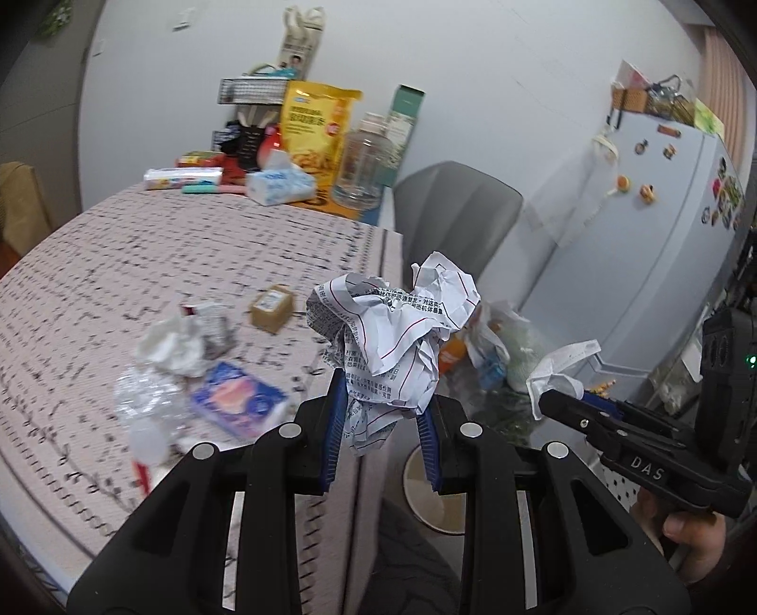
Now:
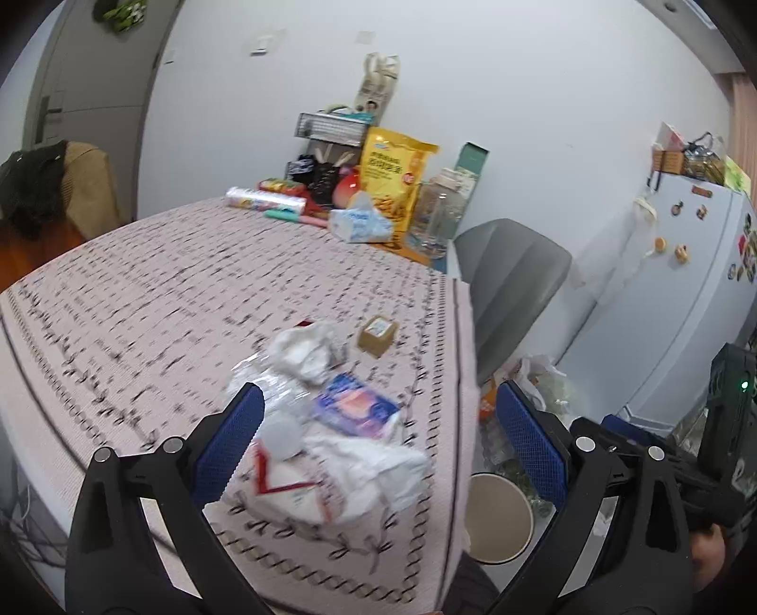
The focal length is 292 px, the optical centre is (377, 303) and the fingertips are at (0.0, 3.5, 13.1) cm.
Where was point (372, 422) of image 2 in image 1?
[247, 418]
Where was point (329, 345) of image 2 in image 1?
[202, 333]
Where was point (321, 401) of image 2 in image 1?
[196, 397]
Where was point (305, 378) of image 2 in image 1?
[180, 373]
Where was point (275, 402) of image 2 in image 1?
[151, 404]
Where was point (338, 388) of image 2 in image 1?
[218, 379]
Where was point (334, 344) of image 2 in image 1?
[209, 330]
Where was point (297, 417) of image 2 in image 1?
[166, 419]
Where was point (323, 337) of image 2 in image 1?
[191, 326]
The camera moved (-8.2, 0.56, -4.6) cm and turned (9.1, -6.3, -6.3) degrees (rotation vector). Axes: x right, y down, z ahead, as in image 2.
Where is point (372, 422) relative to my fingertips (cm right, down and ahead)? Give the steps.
In image 1: (247, 418)
Lens distortion: too large to triangulate
Depth by eye ~ 23.3 cm
Right of the camera ~ -0.5 cm
Down from the camera ~ 10.1 cm
Offset = (right, down, depth) - fingertips = (-0.5, 10.1, 23.3) - (0.0, 3.5, 13.1) = (-0.5, 6.6, 10.2) cm
Between the fingers? no
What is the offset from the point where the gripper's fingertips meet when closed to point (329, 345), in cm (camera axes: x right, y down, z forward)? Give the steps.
In image 1: (202, 333)
Lens distortion: too large to triangulate
Depth by eye ~ 27.0 cm
Right of the camera ~ -4.6 cm
Down from the camera ~ 4.0 cm
Offset = (right, down, depth) - fingertips = (-4.6, 4.0, 27.0) - (0.0, 3.5, 13.1) = (-4.6, 0.5, 13.9) cm
Between the fingers? no
